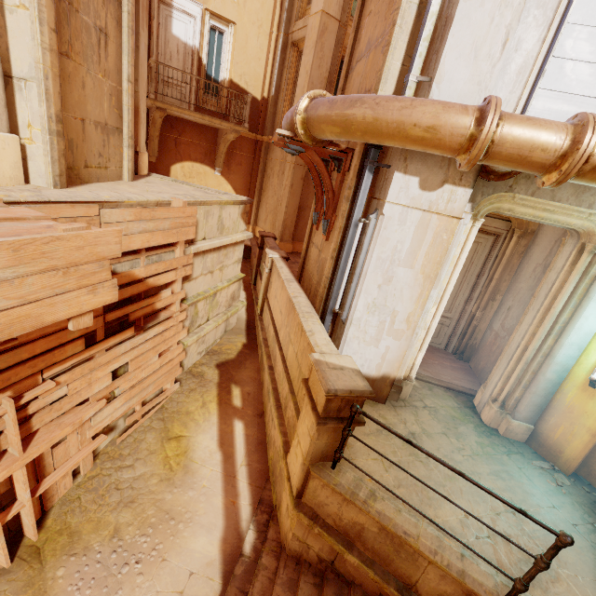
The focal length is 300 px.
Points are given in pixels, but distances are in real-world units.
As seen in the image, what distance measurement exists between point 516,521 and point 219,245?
22.1 feet

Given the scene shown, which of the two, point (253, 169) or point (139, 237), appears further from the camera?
point (253, 169)

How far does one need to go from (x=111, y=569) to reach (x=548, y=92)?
27.0 ft

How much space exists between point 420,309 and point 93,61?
6231 mm

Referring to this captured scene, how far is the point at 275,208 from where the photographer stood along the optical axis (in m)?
13.7

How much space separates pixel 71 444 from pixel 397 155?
6.27 meters

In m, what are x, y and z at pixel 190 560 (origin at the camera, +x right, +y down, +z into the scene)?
(-1.56, 3.81, 4.33)

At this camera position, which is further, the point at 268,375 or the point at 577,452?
the point at 268,375

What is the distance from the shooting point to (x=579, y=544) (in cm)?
347

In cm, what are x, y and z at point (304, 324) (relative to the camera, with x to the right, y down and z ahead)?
(11, 41, 459)

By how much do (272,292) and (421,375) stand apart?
12.8 feet

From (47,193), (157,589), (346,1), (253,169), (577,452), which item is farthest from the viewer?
(253,169)

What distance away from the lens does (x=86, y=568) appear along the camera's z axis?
402 cm

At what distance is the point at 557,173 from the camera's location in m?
3.11

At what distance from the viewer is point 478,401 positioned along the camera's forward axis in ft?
18.1

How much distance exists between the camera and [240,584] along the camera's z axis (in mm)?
4121

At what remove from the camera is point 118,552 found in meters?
4.23

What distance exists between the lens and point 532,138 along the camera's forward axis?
3033 millimetres

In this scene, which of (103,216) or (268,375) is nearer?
(103,216)

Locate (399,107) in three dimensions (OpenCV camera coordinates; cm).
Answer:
(112, -211, 331)

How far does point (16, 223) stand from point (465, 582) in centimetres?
494

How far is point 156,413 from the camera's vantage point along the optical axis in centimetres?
617

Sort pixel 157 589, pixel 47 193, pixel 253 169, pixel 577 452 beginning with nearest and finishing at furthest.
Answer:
pixel 47 193 < pixel 157 589 < pixel 577 452 < pixel 253 169
